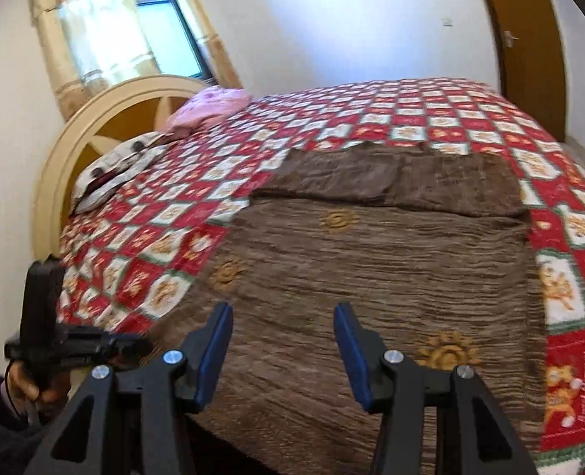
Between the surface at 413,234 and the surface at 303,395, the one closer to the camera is the surface at 303,395.
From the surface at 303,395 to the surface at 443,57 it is 252.0cm.
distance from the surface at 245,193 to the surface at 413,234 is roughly 31.8cm
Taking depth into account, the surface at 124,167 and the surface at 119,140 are 43.1cm apart.
